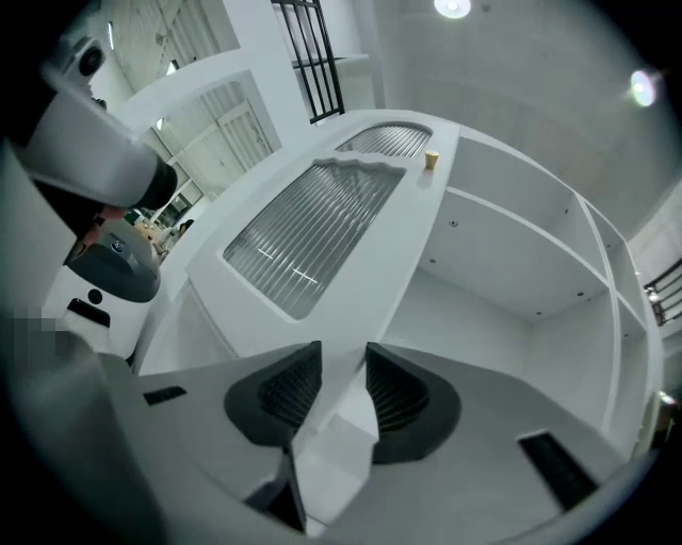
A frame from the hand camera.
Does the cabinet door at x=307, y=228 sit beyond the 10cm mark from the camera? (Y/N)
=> Y
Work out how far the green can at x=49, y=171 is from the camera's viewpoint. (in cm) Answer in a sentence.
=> I can't tell, because I don't see any green can.
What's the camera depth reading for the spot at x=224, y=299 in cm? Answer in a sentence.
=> The camera is 15.4cm from the spot at x=224, y=299.
